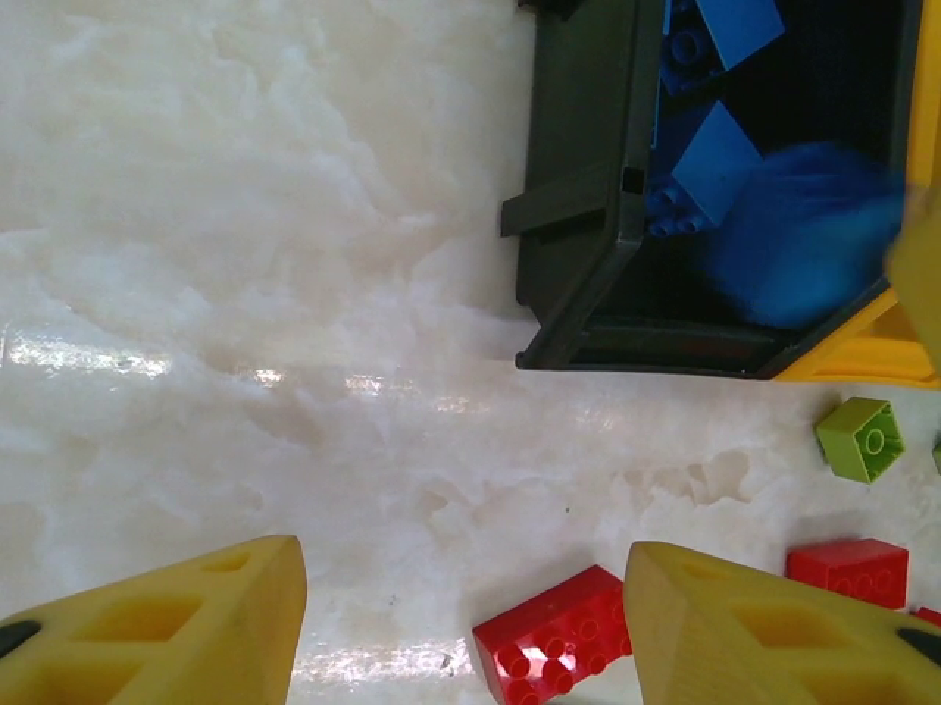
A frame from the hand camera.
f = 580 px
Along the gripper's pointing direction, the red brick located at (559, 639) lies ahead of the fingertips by 8.6 cm.
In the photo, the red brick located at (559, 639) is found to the right of the gripper.
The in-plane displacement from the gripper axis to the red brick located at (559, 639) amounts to 3.7 cm to the right and 12.8 cm down.
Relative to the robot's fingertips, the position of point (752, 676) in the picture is lower.
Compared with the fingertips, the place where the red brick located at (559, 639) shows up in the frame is lower.
